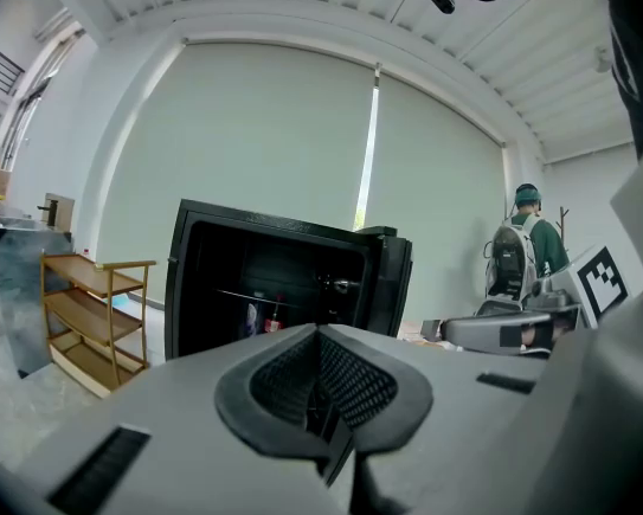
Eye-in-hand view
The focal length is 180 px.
Estimate how far from the lens the spot at pixel (307, 140) is.
1: 20.5 inches
2: 39.8 inches
Answer:
2: 39.8 inches
If you stretched a string from the spot at pixel (235, 120) straight to the spot at pixel (181, 102), how long would it be?
1: 46.0 inches
2: 19.6 inches
3: 30.0 inches
4: 12.8 inches
Answer:
2: 19.6 inches
Say which is more distant from the camera: the spot at pixel (181, 102) or the spot at pixel (282, 294).
1: the spot at pixel (282, 294)
2: the spot at pixel (181, 102)
Answer:
2: the spot at pixel (181, 102)
How far is the spot at pixel (480, 304) from where the picture was taken?
1: 55.7 inches
2: 28.6 inches
Answer:
1: 55.7 inches
